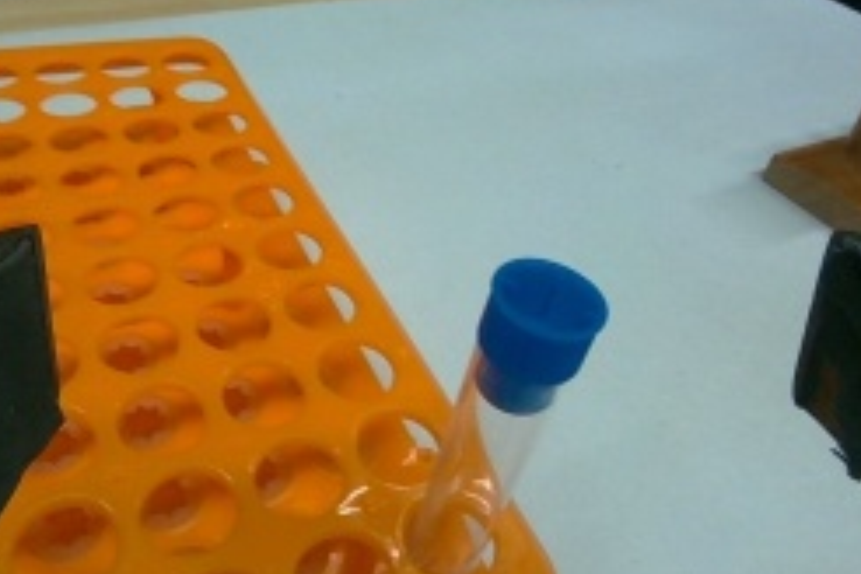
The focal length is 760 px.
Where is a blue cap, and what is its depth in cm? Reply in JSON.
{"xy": [547, 309], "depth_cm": 10.6}
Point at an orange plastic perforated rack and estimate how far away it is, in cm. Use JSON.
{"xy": [197, 530], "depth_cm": 14.5}
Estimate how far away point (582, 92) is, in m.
0.415
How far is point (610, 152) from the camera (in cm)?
36.9
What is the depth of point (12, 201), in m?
0.212
